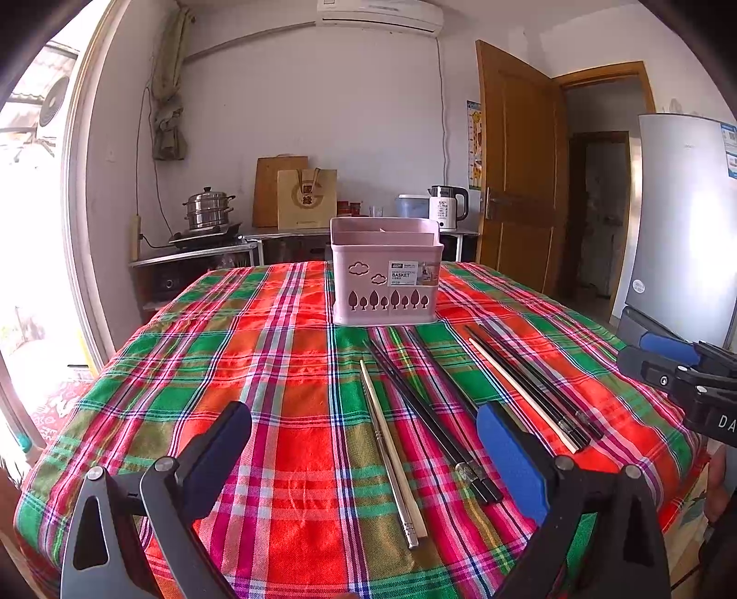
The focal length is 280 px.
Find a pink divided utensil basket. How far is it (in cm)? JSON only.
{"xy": [385, 261], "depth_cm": 35.3}
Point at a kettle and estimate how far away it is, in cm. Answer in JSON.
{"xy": [443, 204], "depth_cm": 128.8}
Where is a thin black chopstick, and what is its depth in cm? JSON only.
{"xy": [487, 491], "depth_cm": 15.2}
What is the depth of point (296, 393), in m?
0.253
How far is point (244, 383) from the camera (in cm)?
25.9
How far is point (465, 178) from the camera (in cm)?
168.1
